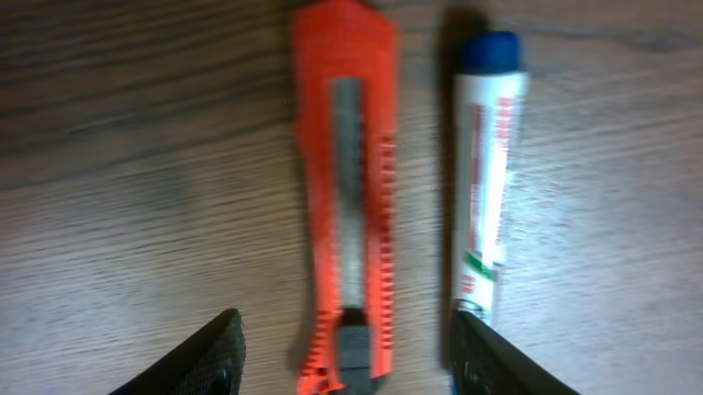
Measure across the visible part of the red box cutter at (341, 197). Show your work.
Physical size: about 2.5 cm
Edges: (308, 197), (390, 197)
Size in pixels = 390 - 308 = 82 px
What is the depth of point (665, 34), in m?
0.099
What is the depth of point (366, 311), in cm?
12.5
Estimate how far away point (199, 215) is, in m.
0.116
